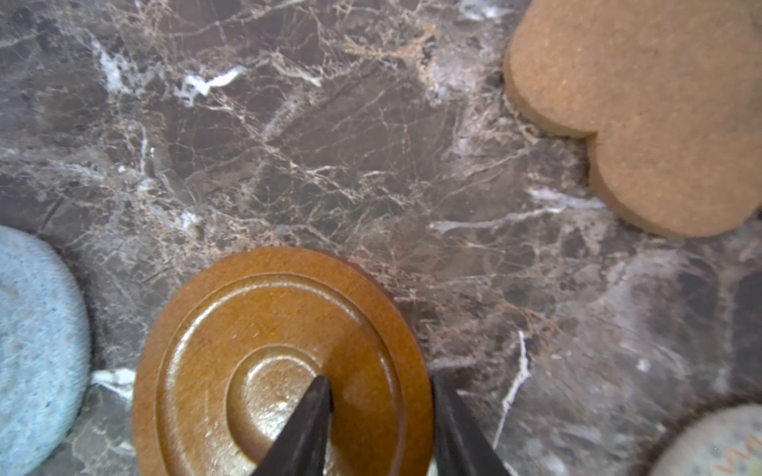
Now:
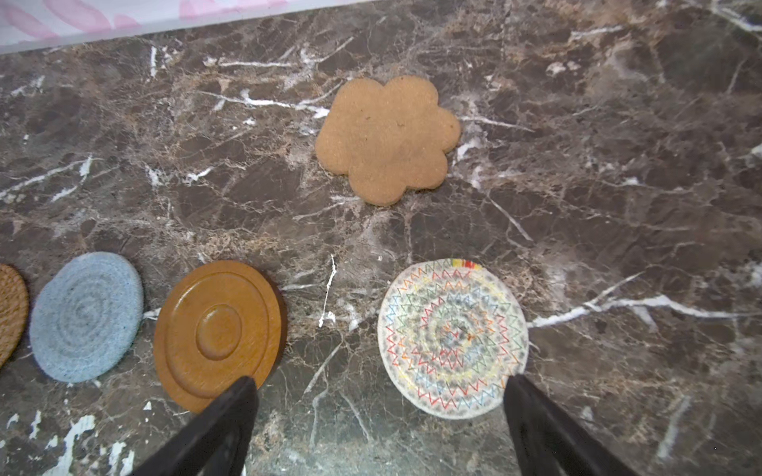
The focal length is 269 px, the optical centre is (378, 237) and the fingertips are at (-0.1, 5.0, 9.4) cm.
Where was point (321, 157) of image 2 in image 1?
[526, 83]
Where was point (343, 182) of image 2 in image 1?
[565, 158]
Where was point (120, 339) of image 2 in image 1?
[38, 427]
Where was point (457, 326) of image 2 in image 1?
out of view
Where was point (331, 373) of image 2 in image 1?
out of view
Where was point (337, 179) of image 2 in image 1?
[548, 148]
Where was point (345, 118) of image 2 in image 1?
out of view
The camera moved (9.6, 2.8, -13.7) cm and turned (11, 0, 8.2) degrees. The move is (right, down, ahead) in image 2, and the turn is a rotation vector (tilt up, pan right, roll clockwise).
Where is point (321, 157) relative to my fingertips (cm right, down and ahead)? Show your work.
Same point in image 1: (526, 83)
Lens distortion: small
Corrected for the turn = (526, 83) rotated by (-11, 0, -8.2) degrees = (495, 128)
Shift in x = 495 - 321 = 174 px
Pixels from centre = 495 - 378 = 117 px
Depth = (focal length * move right - pixels from centre * move ahead) / shift = (269 * 9.6 - 117 * (-13.7)) / 174 = (2582.4 - (-1602.9)) / 174 = 4185.3 / 174 = 24.1 cm
Right of the camera: about -5.1 cm
Down from the camera: about -6.7 cm
From the fingertips = (right, down, depth) - fingertips = (-5.1, -6.7, 24.1) - (-0.1, 5.0, 9.4) = (-5.0, -11.7, 14.7) cm
Between the fingers? no
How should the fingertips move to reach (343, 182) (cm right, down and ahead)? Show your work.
Same point in image 1: (565, 158)
Lens distortion: small
Corrected for the turn = (565, 158) rotated by (-11, 0, -8.2) degrees = (548, 187)
Shift in x = 548 - 343 = 205 px
Pixels from centre = 548 - 378 = 170 px
Depth = (focal length * move right - pixels from centre * move ahead) / shift = (269 * 9.6 - 170 * (-13.7)) / 205 = (2582.4 - (-2329)) / 205 = 4911.4 / 205 = 24.0 cm
Right of the camera: about -3.1 cm
Down from the camera: about -4.6 cm
From the fingertips = (right, down, depth) - fingertips = (-3.1, -4.6, 24.0) - (-0.1, 5.0, 9.4) = (-3.0, -9.6, 14.6) cm
Between the fingers? no
